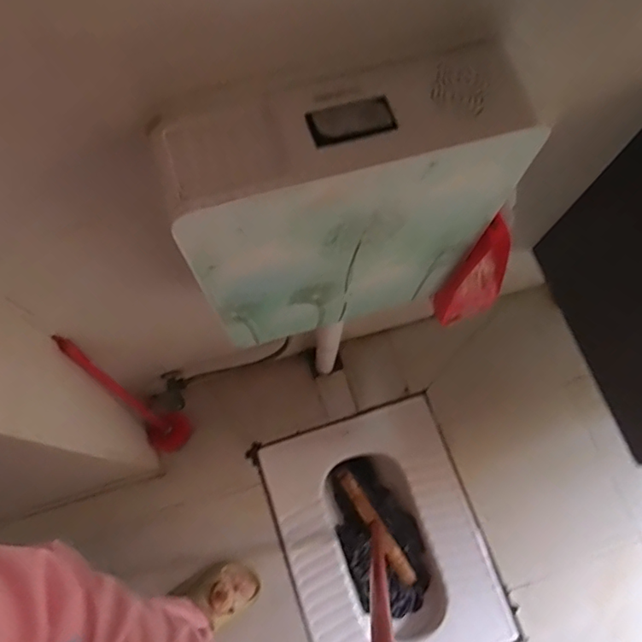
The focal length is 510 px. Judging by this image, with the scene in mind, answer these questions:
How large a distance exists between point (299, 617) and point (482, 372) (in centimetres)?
71.5

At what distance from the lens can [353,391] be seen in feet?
4.380

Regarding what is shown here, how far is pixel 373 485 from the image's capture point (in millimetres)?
1320

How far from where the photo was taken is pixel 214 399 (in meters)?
1.272

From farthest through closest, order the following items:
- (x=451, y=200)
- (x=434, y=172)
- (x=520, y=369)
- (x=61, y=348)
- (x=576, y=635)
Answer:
(x=520, y=369) → (x=576, y=635) → (x=61, y=348) → (x=451, y=200) → (x=434, y=172)

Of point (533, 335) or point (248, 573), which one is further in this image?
point (533, 335)

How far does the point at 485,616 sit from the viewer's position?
116.4cm

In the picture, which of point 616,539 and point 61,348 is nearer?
point 61,348

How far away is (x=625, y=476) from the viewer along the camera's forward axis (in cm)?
124.1

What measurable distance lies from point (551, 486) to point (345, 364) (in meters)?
0.583

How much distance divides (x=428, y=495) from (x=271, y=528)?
392mm

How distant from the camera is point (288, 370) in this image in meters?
1.280

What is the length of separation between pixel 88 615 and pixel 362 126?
42.4cm

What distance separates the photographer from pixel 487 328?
1.431 m

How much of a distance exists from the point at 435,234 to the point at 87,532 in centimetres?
106.6

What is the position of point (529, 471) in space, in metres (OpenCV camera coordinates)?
(0.513, 0.370, 1.261)

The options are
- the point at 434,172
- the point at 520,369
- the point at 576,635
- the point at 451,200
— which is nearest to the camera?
the point at 434,172

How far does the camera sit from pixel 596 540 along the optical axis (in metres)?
1.208

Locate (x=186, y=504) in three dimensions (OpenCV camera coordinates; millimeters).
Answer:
(-326, 443, 1244)

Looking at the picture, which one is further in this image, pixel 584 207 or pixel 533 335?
pixel 533 335

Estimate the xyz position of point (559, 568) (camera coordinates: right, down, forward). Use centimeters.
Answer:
(55.6, 57.6, 119.6)

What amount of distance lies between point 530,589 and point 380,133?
115.3 centimetres

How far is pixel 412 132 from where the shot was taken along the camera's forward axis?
18.59 inches
